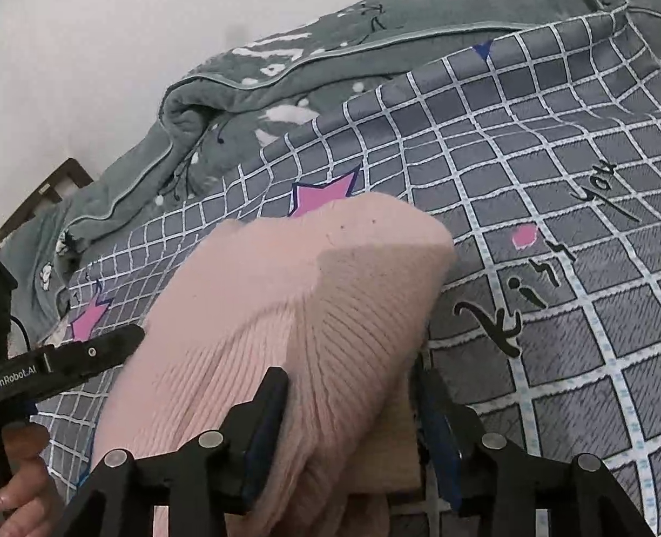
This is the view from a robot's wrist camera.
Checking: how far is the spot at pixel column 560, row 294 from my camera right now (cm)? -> Maybe 13.5 centimeters.
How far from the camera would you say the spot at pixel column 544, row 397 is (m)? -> That's 0.106 meters.
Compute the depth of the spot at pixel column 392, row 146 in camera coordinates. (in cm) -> It's roughly 34.7 centimeters from the lens.
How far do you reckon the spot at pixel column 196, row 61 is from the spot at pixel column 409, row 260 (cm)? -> Around 89.2 centimeters, point to point.
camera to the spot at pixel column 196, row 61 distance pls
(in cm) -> Depth: 71.7 centimeters.
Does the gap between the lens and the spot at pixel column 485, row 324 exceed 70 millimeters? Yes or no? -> yes
